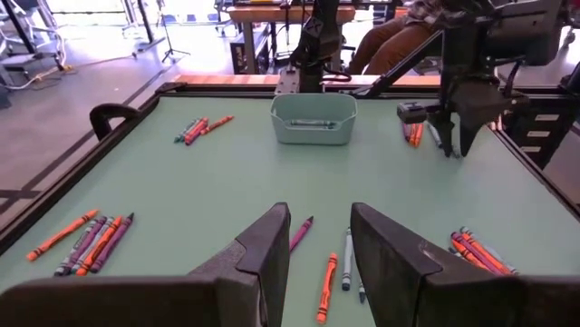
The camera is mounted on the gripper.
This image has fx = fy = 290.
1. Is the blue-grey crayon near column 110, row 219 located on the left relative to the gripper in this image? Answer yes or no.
Yes
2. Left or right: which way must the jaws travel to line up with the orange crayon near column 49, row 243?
Left.
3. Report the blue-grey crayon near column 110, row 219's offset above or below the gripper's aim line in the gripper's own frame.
Move the gripper 5.8 inches down.
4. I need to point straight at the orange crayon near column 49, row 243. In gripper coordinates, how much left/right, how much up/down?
Go 12.3 inches left and 6.2 inches down.
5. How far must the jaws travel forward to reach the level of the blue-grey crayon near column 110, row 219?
9.8 inches along the approach axis.
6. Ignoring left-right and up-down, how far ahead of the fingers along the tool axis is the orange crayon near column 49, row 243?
8.2 inches forward.
